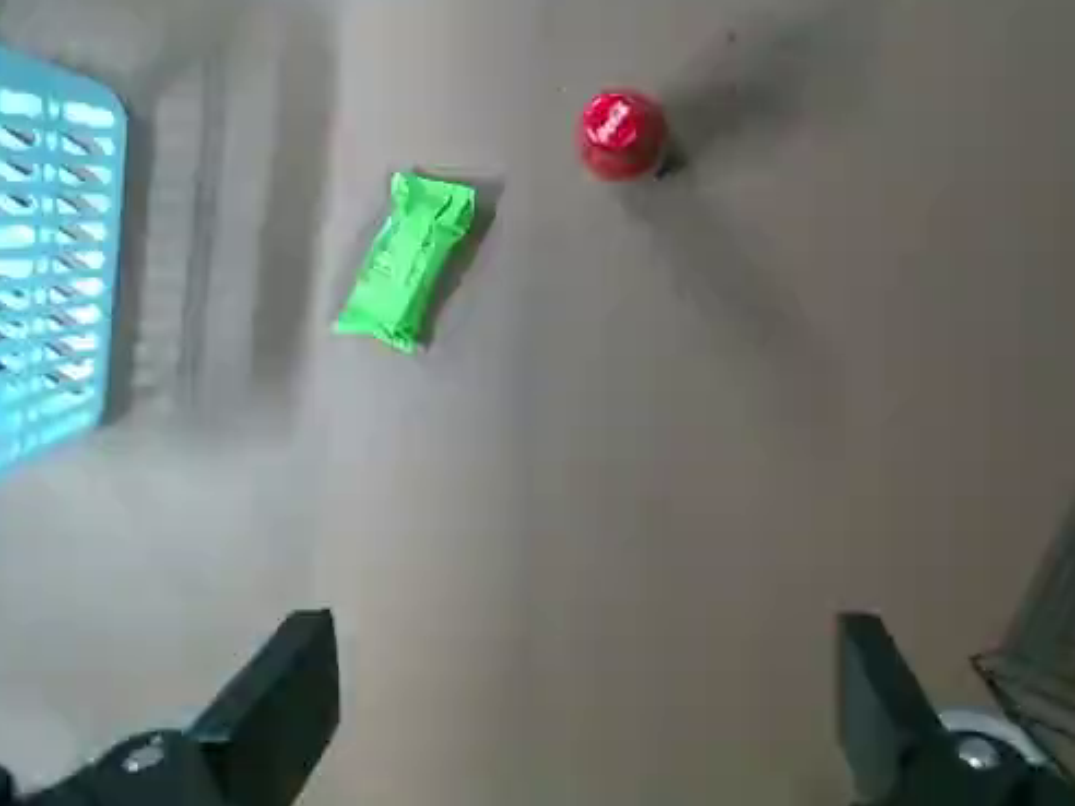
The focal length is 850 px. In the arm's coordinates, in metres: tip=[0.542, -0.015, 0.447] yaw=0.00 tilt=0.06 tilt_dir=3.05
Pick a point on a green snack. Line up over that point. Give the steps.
Green snack: at (433, 210)
Going straight down, the gripper lands at: (665, 333)
Gap right in the picture: about -0.153 m
Gap up in the picture: about 0.087 m
Picture right, in the arm's axes = (cos(yaw), sin(yaw)) = (cos(0.00), sin(0.00)) = (1.000, 0.000)
Picture up, in the arm's axes = (-sin(yaw), cos(yaw)) = (0.000, 1.000)
Move = gap right * picture right + gap up * picture up = -0.153 * (1.000, 0.000) + 0.087 * (0.000, 1.000) = (-0.153, 0.087) m
Goal = tip + move = (0.542, -0.015) + (-0.153, 0.087) = (0.389, 0.072) m
Distance to move = sqrt((-0.153)^2 + 0.087^2) = 0.176 m
Lined up already (within 0.02 m)? 0.176 >= 0.02, so no
